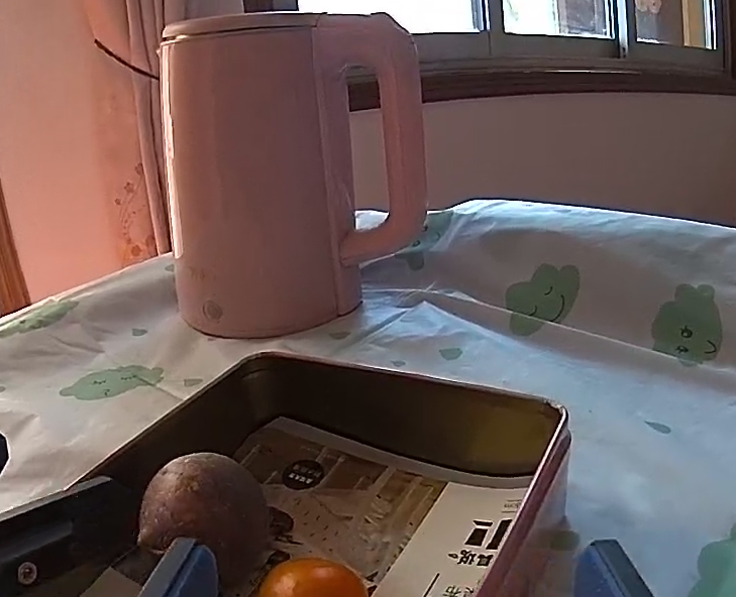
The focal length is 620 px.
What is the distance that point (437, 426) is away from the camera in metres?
0.250

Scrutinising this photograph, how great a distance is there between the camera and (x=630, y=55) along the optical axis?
63.96 inches

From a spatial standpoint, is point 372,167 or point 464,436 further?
point 372,167

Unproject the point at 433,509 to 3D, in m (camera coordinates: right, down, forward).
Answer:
(0.026, 0.083, 0.233)

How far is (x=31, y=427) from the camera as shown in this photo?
12.13 inches

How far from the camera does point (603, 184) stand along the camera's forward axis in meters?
1.597

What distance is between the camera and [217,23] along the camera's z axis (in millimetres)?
348

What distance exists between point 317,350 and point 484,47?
1.228m

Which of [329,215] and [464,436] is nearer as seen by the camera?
[464,436]

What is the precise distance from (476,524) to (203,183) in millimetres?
278

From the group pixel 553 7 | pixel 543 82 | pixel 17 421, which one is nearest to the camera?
pixel 17 421

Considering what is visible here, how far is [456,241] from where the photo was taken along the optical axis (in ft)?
1.438

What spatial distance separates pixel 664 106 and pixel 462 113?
2.503 ft

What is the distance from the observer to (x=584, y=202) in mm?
1581

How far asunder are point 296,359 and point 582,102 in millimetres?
1445

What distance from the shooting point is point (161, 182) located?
95.1 centimetres

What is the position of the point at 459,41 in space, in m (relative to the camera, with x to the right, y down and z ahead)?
(0.205, -0.603, 1.346)

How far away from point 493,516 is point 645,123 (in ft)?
5.574

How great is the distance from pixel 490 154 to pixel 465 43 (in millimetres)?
274

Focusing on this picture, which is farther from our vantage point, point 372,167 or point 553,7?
point 553,7

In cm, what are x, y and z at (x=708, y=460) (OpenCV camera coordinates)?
(15.2, 6.8, 23.9)

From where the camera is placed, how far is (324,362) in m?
0.269

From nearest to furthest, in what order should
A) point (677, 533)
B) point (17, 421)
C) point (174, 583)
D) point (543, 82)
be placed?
1. point (174, 583)
2. point (677, 533)
3. point (17, 421)
4. point (543, 82)
